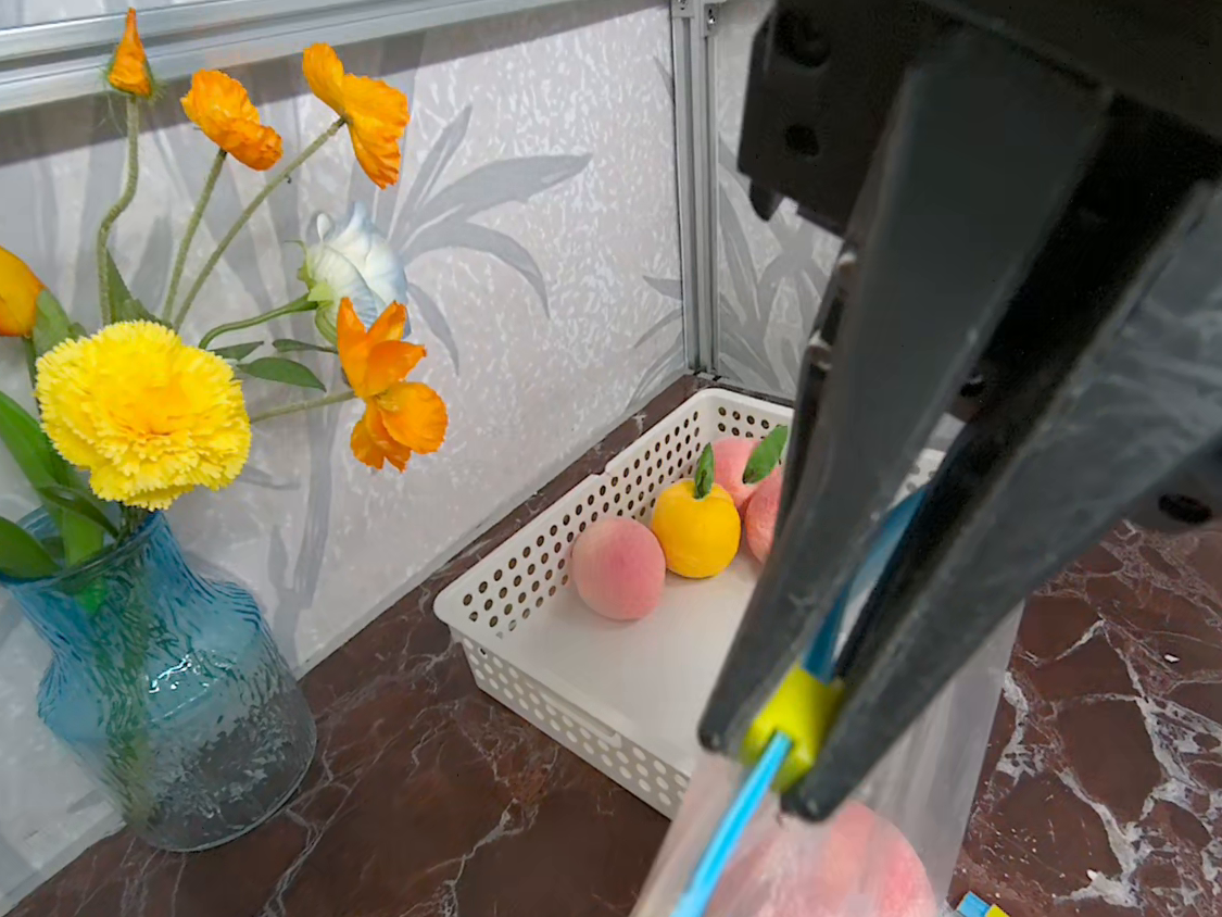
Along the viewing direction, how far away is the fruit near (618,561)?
541 millimeters.
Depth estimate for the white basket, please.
574 millimeters.
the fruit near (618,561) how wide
72 millimeters.
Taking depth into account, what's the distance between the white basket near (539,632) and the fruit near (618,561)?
88 millimeters.
